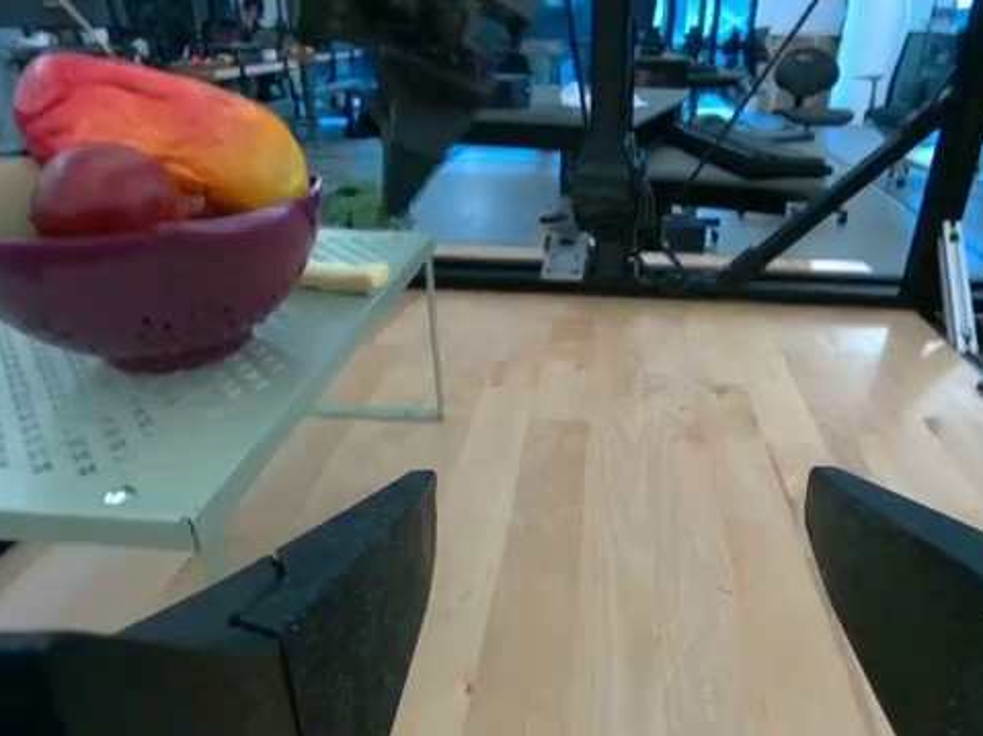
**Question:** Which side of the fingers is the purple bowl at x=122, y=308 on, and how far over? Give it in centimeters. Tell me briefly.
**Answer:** Something like 16.3 centimeters left.

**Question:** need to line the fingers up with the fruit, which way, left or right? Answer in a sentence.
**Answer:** For the fruit, it's left.

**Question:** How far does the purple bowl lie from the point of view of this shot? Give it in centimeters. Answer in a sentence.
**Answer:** The camera is 23.1 centimeters from the purple bowl.

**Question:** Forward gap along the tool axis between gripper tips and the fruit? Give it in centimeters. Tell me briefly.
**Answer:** About 16.5 centimeters along the axis.

